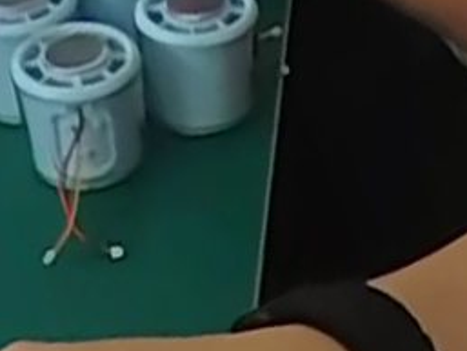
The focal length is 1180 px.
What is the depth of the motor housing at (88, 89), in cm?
55.3
